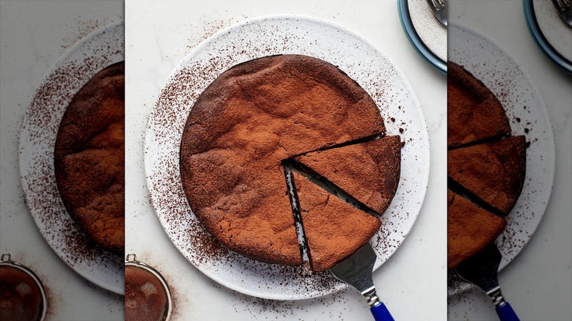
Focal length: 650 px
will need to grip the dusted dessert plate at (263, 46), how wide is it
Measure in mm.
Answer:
304
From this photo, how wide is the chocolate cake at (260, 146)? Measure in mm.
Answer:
212
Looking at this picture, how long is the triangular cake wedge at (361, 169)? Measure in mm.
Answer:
111
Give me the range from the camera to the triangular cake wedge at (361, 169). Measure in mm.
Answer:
673
